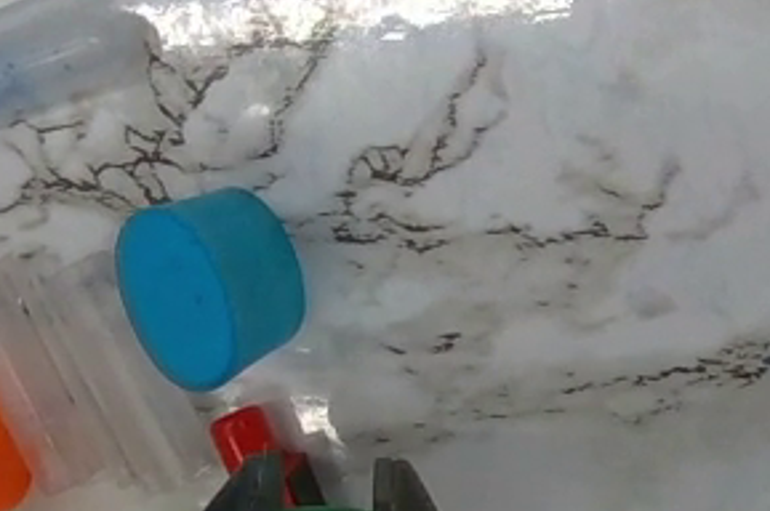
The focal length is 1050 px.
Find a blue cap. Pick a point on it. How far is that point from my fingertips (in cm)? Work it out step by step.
Where the fingertips would meet: at (332, 487), depth ~ 14.9 cm
Blue cap: at (206, 264), depth ~ 13.8 cm
Forward = object depth - fingertip depth = 13.8 - 14.9 = -1.1 cm
Right of the fingertips ~ -1.6 cm
Down from the fingertips ~ -3.1 cm
Distance = sqrt(forward**2 + right**2 + down**2) = sqrt((-1.1)**2 + (-1.6)**2 + (-3.1)**2) = 3.7 cm
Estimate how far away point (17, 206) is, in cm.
17.3
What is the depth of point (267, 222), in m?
0.158
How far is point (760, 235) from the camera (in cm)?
15.1
